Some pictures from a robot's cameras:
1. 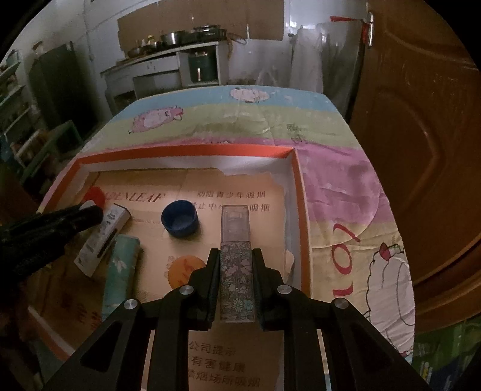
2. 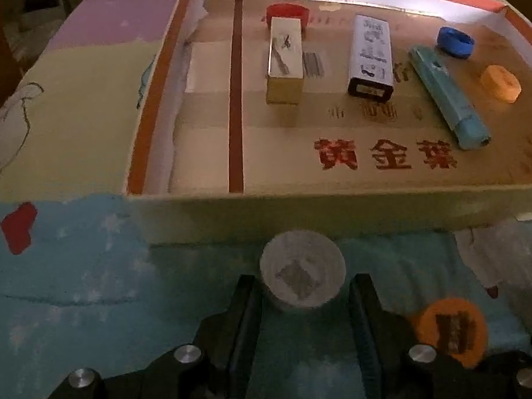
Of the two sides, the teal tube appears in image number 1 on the left.
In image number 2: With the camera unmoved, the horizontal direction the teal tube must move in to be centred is left.
